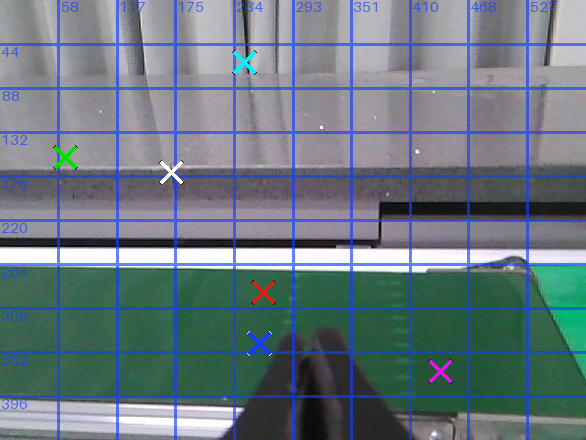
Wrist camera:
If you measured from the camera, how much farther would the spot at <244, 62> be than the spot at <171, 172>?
Roughly 591 millimetres
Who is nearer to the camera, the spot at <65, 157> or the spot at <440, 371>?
The spot at <440, 371>
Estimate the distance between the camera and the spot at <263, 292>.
Roughly 417 millimetres
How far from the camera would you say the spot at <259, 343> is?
Roughly 361 millimetres
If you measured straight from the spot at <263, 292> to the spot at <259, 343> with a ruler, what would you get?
Roughly 61 millimetres
